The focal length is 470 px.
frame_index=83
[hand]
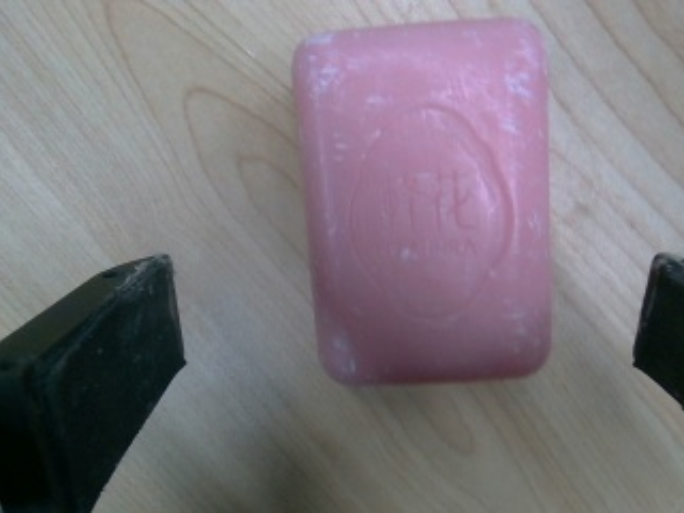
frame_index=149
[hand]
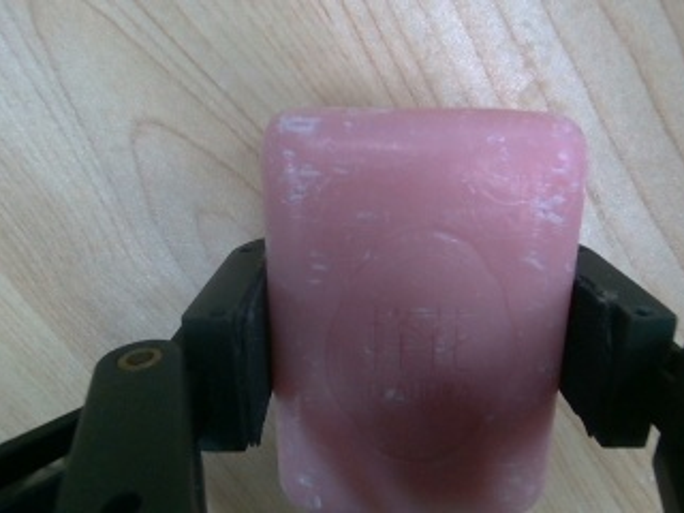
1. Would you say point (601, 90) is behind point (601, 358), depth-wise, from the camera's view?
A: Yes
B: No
A
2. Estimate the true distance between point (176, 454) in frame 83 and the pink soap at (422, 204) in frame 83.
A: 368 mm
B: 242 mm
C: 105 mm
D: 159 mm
C
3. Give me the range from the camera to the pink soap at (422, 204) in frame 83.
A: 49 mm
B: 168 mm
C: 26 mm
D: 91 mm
D
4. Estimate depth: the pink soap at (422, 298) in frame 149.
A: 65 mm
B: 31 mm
A
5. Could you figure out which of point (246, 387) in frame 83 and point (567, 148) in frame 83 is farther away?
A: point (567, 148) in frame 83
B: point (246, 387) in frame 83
B
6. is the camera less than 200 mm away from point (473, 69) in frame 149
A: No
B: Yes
B
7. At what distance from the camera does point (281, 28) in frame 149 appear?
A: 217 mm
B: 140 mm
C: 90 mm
C
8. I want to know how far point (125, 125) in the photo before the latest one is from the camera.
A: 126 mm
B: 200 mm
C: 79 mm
A
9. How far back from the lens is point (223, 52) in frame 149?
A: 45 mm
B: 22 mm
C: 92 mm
C
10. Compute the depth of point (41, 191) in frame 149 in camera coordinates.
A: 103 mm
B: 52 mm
A
